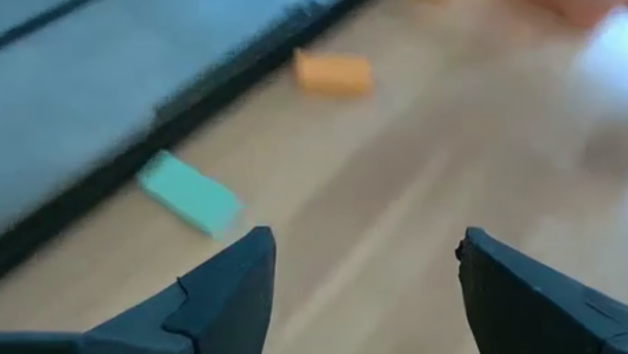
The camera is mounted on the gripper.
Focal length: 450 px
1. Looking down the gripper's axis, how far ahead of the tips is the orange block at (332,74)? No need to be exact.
29 cm.
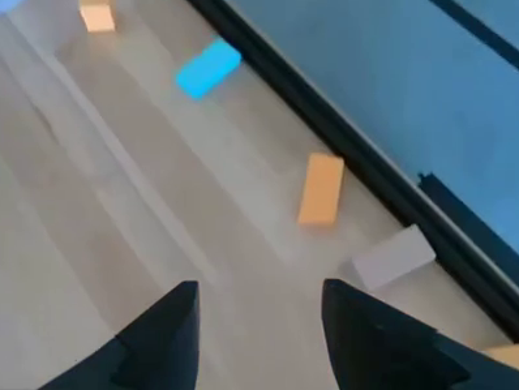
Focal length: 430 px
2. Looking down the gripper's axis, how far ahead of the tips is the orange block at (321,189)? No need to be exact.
25 cm.
